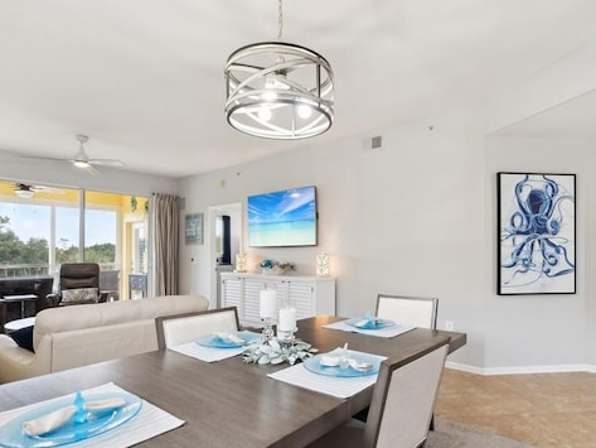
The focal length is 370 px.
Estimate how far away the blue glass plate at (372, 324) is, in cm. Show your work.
Edge pixels: (345, 323), (394, 323)
Actual span ≈ 30.8 cm
Span in pixels = 394 - 345 = 49 px
Depth = focal length · actual span / span in pixels = 370 · 30.8 / 49 = 232.6 cm
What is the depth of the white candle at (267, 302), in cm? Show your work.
Edge pixels: (268, 288), (267, 319)
Actual span ≈ 14.4 cm
Span in pixels = √((268 - 267)² + (319 - 288)²) = 31 px
Depth = focal length · actual span / span in pixels = 370 · 14.4 / 31 = 171.9 cm
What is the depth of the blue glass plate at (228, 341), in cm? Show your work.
Edge pixels: (197, 343), (260, 337)
Actual span ≈ 31.2 cm
Span in pixels = √((260 - 197)² + (343 - 337)²) = 63 px
Depth = focal length · actual span / span in pixels = 370 · 31.2 / 63 = 183.2 cm
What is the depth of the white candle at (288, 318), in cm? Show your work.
Edge pixels: (287, 306), (287, 333)
Actual span ≈ 12.6 cm
Span in pixels = 333 - 306 = 27 px
Depth = focal length · actual span / span in pixels = 370 · 12.6 / 27 = 172.7 cm
